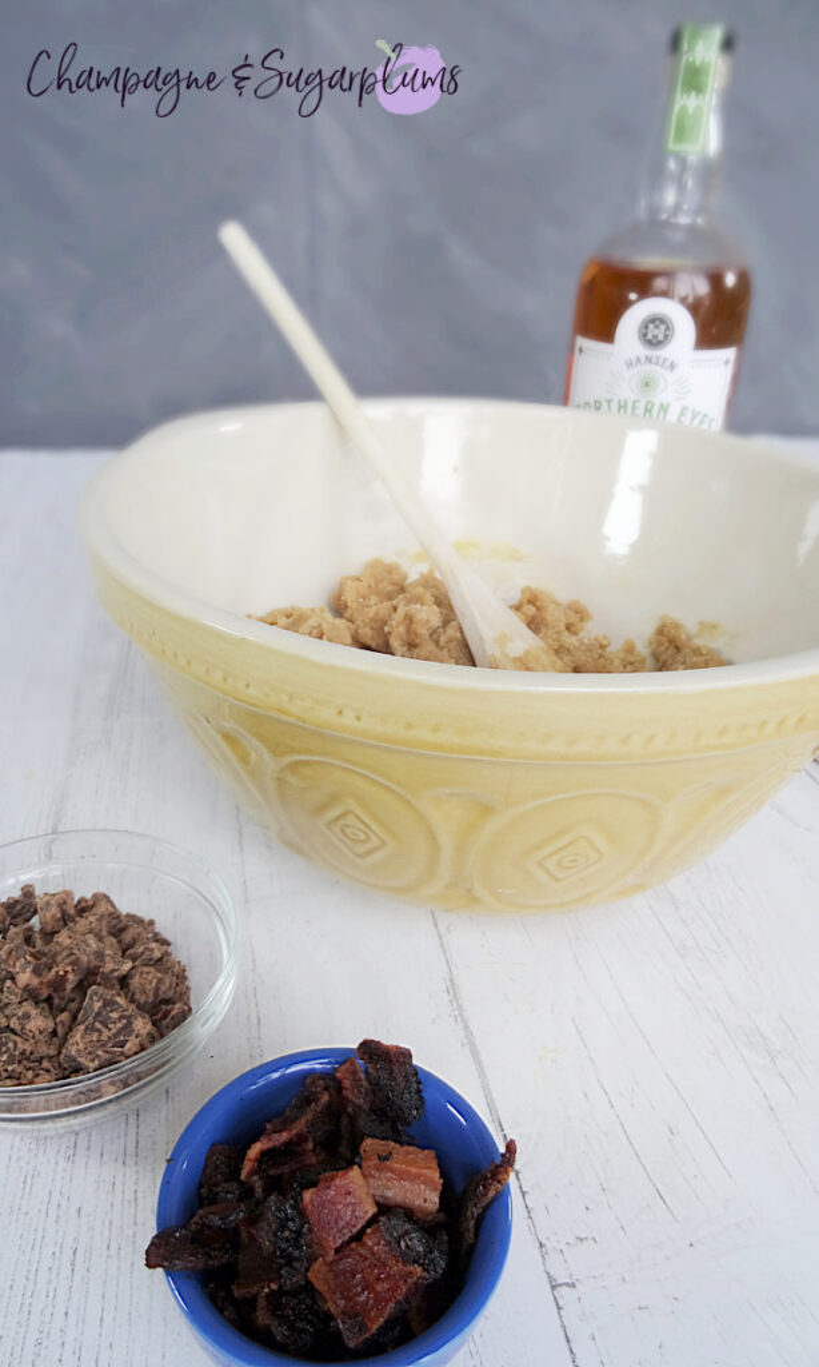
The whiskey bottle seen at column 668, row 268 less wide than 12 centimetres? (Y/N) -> Y
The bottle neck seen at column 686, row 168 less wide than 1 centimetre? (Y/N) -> N
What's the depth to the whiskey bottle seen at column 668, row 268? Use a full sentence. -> The distance from the camera to the whiskey bottle seen at column 668, row 268 is 0.577 metres.
